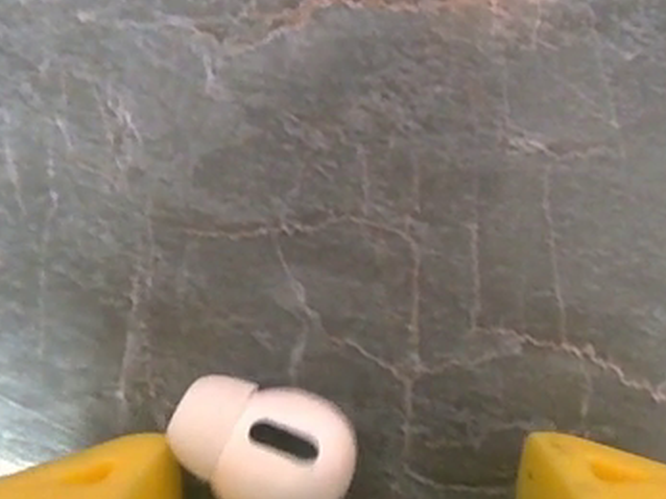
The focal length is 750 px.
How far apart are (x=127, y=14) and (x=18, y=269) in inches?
1.37

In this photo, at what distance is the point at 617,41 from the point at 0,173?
7.7 centimetres

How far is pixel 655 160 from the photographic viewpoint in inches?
3.48

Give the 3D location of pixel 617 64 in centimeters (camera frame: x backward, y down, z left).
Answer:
(-8.7, -2.2, -3.4)

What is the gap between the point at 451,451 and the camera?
0.096 m

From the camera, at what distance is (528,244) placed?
0.298 ft

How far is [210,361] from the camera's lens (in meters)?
0.096

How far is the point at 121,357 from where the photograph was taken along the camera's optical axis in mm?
96

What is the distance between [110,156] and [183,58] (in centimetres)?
1.5

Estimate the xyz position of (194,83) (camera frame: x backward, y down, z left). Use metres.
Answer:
(-0.090, -0.020, 0.017)

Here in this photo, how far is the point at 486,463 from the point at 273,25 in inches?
2.36

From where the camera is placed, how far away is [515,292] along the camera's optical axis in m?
0.092

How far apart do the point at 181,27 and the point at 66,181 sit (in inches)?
0.94

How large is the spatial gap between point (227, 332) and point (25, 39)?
0.044 meters

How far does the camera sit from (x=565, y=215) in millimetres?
90

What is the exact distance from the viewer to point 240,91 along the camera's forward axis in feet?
0.295

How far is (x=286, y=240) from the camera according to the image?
0.093 meters

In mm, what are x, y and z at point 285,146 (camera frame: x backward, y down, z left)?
(-91, -13, 6)
